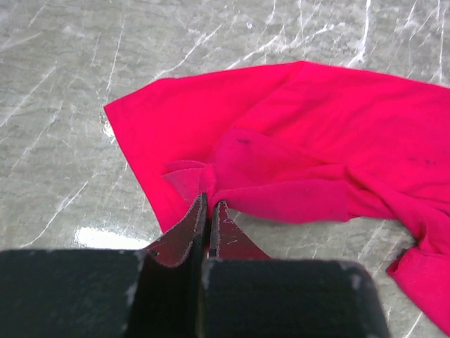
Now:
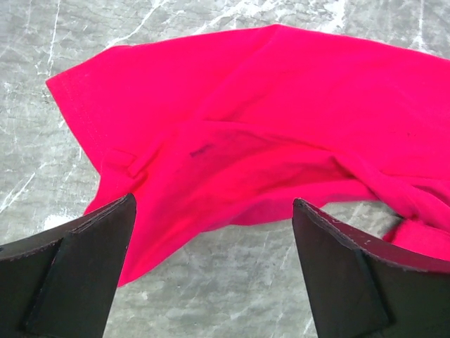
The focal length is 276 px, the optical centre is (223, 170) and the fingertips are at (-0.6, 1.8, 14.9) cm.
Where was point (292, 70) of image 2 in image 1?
[315, 99]
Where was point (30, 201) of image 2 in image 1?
[82, 205]
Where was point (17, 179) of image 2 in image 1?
[73, 186]
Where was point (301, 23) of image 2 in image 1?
[325, 59]
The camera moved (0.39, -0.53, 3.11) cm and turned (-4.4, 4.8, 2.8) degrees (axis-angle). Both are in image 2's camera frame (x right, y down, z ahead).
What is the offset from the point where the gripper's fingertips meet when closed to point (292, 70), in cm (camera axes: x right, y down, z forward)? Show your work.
Match in image 1: (315, 99)
Lens distortion: small
Without the rotation = (315, 99) rotated by (4.4, -4.8, -2.8) degrees = (288, 74)
Disparity in x = 288 − 292 = -4 px, too small to triangulate
Depth by eye ≈ 29.4 cm
Right of the camera ≈ 7.3 cm
Down from the camera ≈ -10.8 cm
Offset = (right, down, depth) − fingertips = (7.3, -10.8, 29.4) − (-0.6, 1.8, 14.9) = (7.9, -12.6, 14.5) cm
Is that point where the fingertips would close? no
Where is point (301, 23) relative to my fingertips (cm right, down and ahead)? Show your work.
Match in image 1: (325, 59)
Lens distortion: small
Without the rotation = (325, 59) rotated by (4.4, -4.8, -2.8) degrees = (296, 32)
Disparity in y = 32 − 23 = 9 px, too small to triangulate
Depth by eye ≈ 30.3 cm
Right of the camera ≈ 8.7 cm
Down from the camera ≈ -16.3 cm
Offset = (right, down, depth) − fingertips = (8.7, -16.3, 30.3) − (-0.6, 1.8, 14.9) = (9.3, -18.1, 15.4) cm
Is that point where the fingertips would close? no
